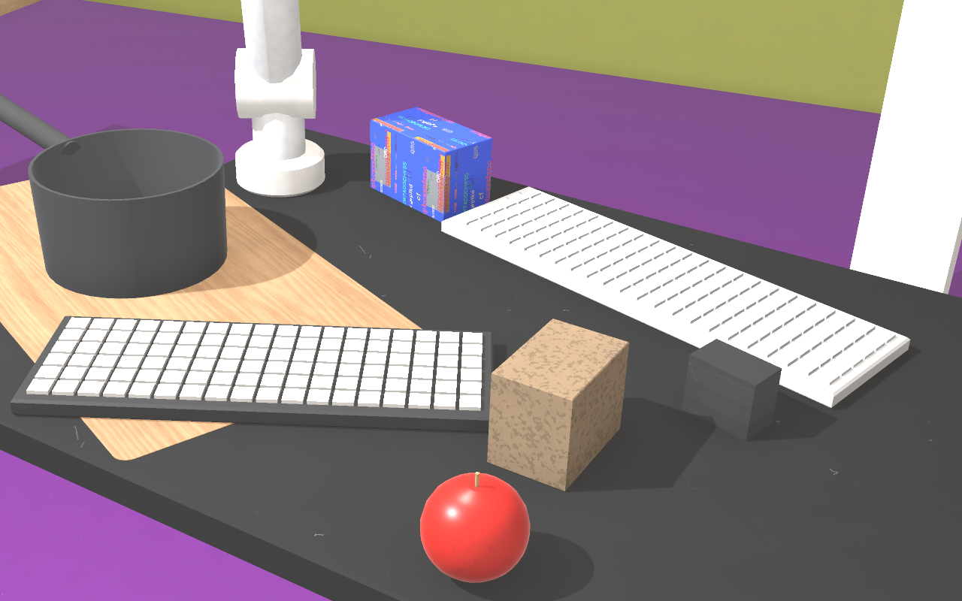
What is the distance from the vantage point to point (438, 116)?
1.289m

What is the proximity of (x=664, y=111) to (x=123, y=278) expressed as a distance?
3.086 metres

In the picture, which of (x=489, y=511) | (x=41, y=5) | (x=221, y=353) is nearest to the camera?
(x=489, y=511)

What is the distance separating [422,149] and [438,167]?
0.028 metres

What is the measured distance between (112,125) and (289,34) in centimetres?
265.0

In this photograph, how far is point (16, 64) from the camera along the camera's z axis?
4136mm

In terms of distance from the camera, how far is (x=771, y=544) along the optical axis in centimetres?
81.7

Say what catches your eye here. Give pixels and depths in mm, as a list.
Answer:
- pot (129,229): 1046 mm

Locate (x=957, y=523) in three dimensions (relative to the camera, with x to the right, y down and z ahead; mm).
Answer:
(328, 154, 843)

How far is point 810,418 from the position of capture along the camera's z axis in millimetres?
951

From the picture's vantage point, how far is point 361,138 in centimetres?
365.2

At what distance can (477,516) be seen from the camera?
2.427ft

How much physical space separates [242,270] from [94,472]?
1.006ft

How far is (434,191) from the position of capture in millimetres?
1233

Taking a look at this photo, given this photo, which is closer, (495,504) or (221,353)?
(495,504)

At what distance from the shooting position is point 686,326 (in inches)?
41.09

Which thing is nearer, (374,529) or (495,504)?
(495,504)

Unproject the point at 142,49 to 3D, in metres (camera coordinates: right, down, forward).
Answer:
(-1.195, -0.887, 4.331)
